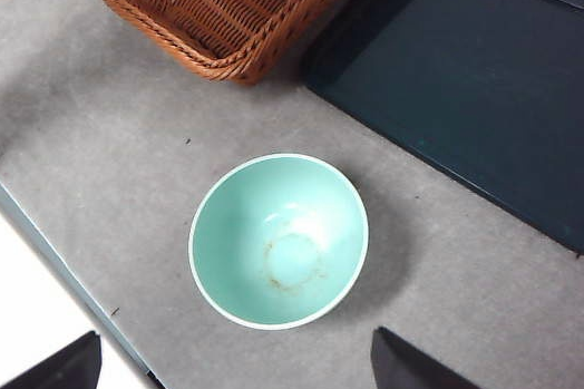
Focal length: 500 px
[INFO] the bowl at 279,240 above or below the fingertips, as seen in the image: above
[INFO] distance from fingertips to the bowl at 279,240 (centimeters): 26
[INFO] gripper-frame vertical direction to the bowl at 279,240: down
